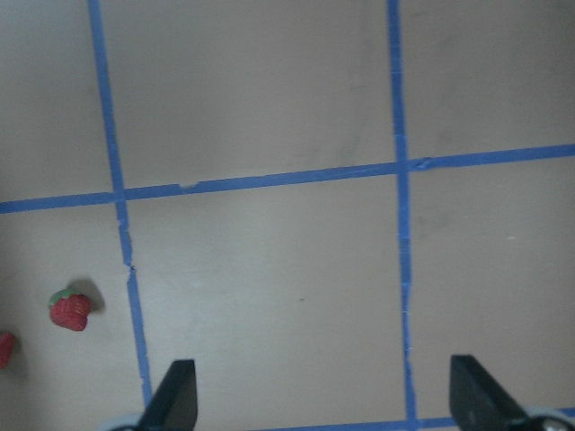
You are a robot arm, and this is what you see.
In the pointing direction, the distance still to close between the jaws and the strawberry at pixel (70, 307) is 19.8 cm.
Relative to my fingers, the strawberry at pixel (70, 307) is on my left.
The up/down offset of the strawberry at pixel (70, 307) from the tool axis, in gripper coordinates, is 4.3 cm down.
